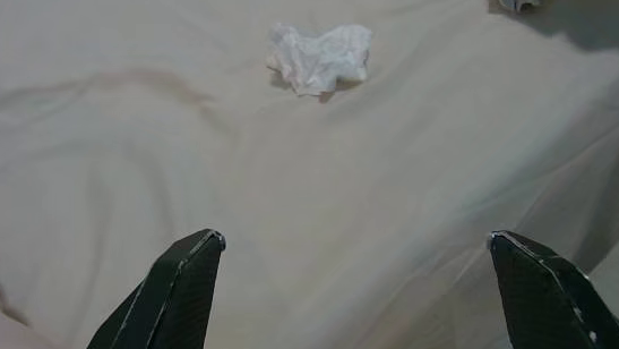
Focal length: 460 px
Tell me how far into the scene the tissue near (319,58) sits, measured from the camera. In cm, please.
32.6 cm.

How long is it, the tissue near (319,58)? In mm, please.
72 mm.

